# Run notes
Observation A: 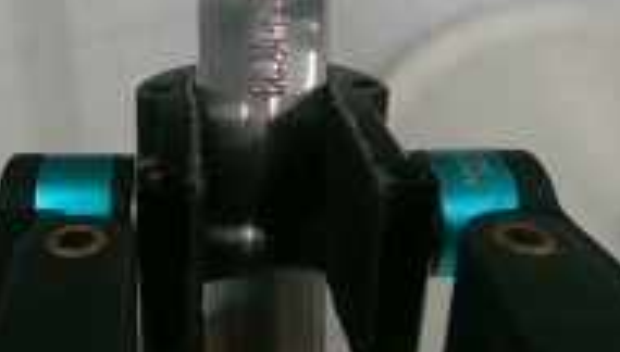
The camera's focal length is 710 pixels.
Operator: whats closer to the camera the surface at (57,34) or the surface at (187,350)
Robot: the surface at (187,350)
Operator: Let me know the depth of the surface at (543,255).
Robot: 7.2 cm
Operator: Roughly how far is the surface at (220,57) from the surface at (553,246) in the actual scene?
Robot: 4.8 cm
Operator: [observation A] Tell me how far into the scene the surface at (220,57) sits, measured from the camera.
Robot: 9.8 cm
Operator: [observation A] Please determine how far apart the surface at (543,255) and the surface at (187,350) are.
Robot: 3.8 cm
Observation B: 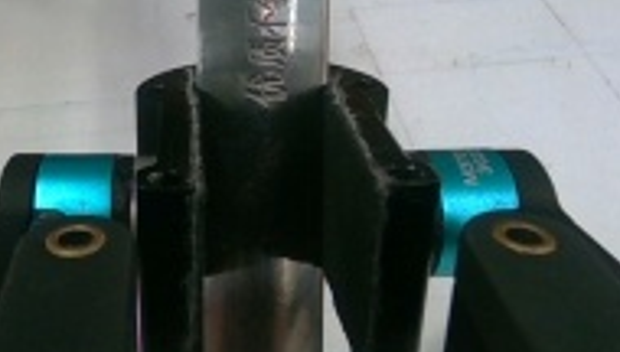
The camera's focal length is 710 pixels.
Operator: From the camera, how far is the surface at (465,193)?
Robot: 8.1 cm
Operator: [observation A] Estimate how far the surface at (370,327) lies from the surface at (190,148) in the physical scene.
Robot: 2.8 cm
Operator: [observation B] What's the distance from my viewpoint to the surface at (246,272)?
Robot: 9.9 cm
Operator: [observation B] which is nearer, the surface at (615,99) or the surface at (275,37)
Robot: the surface at (275,37)
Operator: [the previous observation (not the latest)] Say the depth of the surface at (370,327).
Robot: 8.3 cm
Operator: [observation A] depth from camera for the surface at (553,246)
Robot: 7.4 cm
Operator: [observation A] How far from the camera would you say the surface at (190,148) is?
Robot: 8.2 cm
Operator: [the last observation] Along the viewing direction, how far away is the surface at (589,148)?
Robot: 40.2 cm
